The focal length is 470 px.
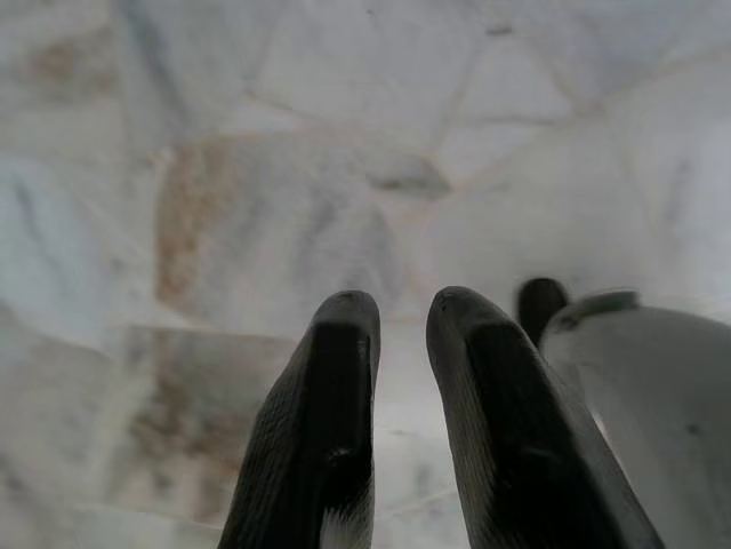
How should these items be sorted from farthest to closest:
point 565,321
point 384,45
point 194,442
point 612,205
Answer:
point 194,442 > point 384,45 > point 612,205 > point 565,321

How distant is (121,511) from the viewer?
849mm

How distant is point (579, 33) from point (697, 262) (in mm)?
344

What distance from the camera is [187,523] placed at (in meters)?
0.818

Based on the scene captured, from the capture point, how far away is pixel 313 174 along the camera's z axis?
0.734m

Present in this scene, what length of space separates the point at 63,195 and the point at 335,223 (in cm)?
55.7

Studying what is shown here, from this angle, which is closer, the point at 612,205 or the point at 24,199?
the point at 612,205

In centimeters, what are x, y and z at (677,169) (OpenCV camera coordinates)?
(40.1, -13.8, 60.2)

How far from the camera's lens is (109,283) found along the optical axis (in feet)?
2.798

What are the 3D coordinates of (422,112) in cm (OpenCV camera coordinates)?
(7.6, -24.0, 68.6)

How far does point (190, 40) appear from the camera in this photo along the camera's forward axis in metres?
0.823

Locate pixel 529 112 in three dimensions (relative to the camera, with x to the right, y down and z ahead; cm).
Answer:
(22.2, -22.7, 64.7)

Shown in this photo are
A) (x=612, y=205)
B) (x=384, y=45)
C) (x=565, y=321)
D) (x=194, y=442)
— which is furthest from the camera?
(x=194, y=442)

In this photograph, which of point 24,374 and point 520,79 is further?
point 24,374

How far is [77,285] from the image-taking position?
0.870 meters

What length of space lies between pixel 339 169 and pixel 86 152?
511 millimetres

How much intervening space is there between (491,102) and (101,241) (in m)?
0.725

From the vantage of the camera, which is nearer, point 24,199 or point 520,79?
point 520,79

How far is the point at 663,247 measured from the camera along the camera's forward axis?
1.995 feet

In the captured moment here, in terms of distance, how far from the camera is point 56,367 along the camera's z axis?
88.4 centimetres

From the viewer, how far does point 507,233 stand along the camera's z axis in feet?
2.150

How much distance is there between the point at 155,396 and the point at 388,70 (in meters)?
0.684

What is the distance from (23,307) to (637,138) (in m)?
1.102
